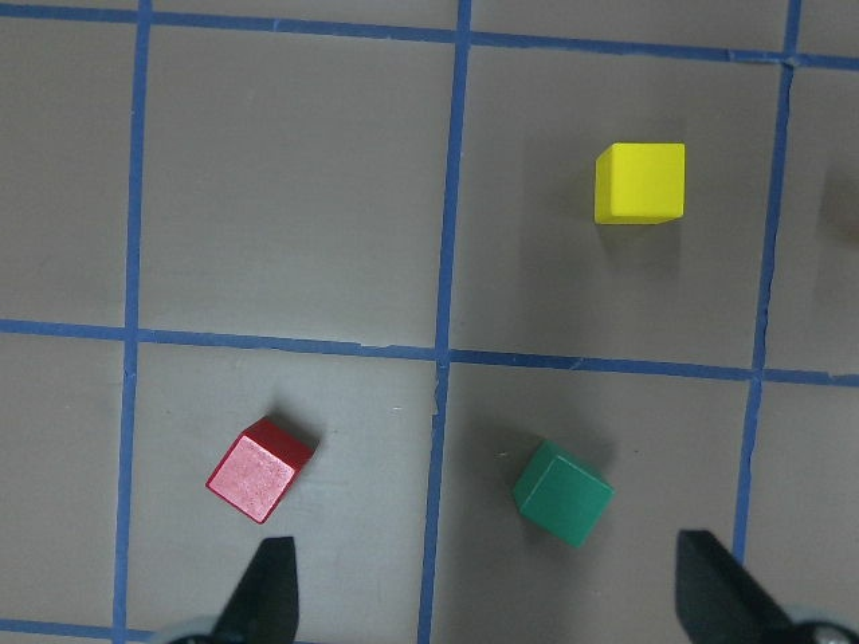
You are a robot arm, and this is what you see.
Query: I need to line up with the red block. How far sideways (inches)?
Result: left by 5.2 in
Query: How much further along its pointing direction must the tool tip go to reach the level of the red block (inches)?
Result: 10.3 in
